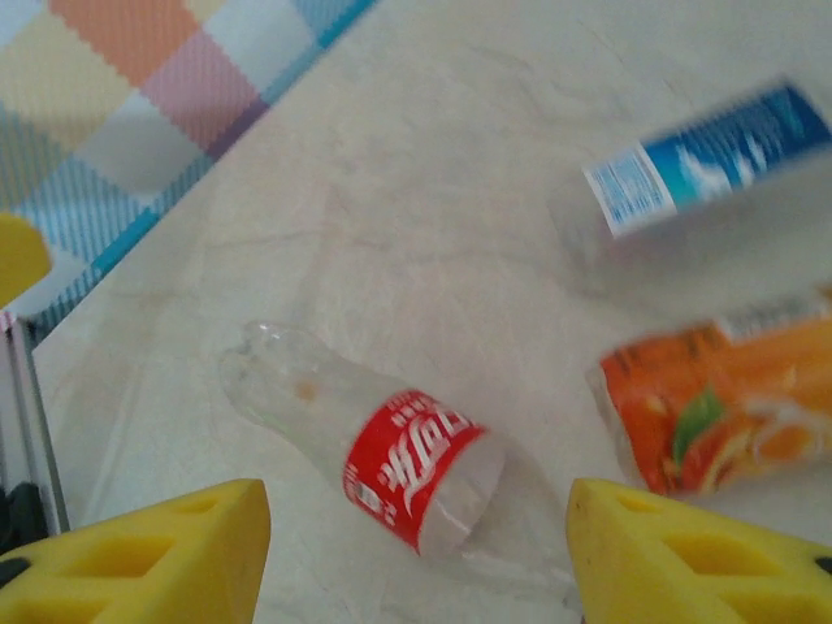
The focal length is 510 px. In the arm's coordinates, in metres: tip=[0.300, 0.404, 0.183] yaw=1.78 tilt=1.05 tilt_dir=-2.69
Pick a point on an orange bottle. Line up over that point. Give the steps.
Orange bottle: at (715, 416)
Going straight down, the gripper lands at: (564, 573)
Error right in the image ≈ 0.066 m
Error up in the image ≈ 0.040 m
Image right, in the arm's axes = (cos(yaw), sin(yaw)) = (cos(1.78), sin(1.78)) = (-0.208, 0.978)
Image up, in the arm's axes = (-sin(yaw), cos(yaw)) = (-0.978, -0.208)
Move = error right · image right + error up · image up = 0.066 · (-0.208, 0.978) + 0.040 · (-0.978, -0.208) = (-0.053, 0.056) m
Target = tip + move = (0.300, 0.404) + (-0.053, 0.056) = (0.247, 0.460) m
Length of the move = √((-0.053)² + 0.056²) = 0.077 m
Already lined up (within 0.02 m)? 0.077 ≥ 0.02, so no
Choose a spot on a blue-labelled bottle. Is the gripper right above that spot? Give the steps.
Blue-labelled bottle: at (702, 163)
Going straight down, the gripper lands at: (564, 573)
Error right in the image ≈ 0.092 m
Error up in the image ≈ 0.150 m
Image right, in the arm's axes = (cos(yaw), sin(yaw)) = (cos(1.78), sin(1.78)) = (-0.208, 0.978)
Image up, in the arm's axes = (-sin(yaw), cos(yaw)) = (-0.978, -0.208)
Move = error right · image right + error up · image up = 0.092 · (-0.208, 0.978) + 0.150 · (-0.978, -0.208) = (-0.166, 0.059) m
Target = tip + move = (0.300, 0.404) + (-0.166, 0.059) = (0.134, 0.463) m
Length of the move = √((-0.166)² + 0.059²) = 0.176 m
Lined up (within 0.02 m)? 0.176 ≥ 0.02, so no
